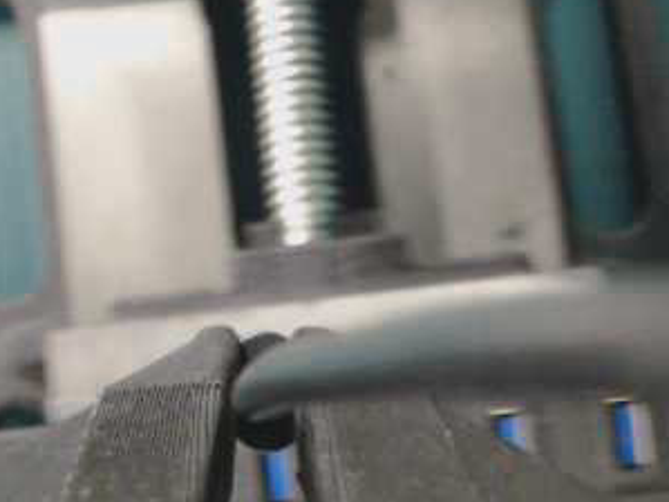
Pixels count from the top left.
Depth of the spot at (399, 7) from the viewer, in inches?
11.7 inches
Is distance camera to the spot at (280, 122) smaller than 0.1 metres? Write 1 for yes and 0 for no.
0
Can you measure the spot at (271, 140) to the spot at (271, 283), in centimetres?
3.0 centimetres
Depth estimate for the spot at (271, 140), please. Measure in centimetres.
27.8 centimetres
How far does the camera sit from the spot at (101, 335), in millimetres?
257 millimetres
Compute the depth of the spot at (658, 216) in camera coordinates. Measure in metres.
0.310 metres
